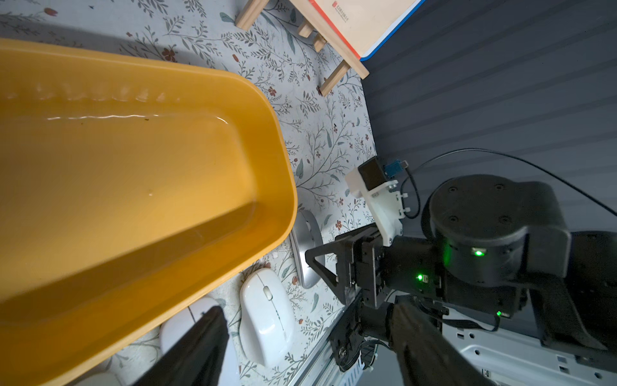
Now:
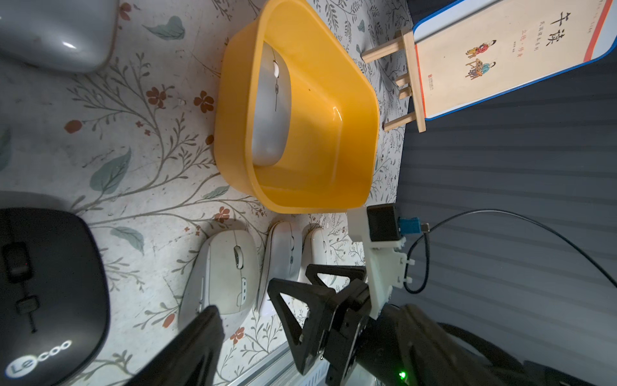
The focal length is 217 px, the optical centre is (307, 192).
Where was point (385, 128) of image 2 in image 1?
[323, 92]
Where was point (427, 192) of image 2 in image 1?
[411, 136]
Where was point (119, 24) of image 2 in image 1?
out of view
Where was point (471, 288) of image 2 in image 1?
hidden
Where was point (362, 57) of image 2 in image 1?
[238, 24]
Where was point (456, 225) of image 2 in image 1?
[455, 160]
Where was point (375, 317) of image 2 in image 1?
moved
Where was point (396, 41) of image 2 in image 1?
out of view
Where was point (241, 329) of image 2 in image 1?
out of view
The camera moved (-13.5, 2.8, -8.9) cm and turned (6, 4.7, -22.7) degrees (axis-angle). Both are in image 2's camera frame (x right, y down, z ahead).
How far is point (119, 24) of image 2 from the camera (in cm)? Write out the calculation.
Same point in image 1: out of view, so can't triangulate
Depth by eye ~ 13.6 cm
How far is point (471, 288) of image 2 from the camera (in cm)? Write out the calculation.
Same point in image 1: hidden, so can't triangulate
Depth by eye ~ 61.2 cm
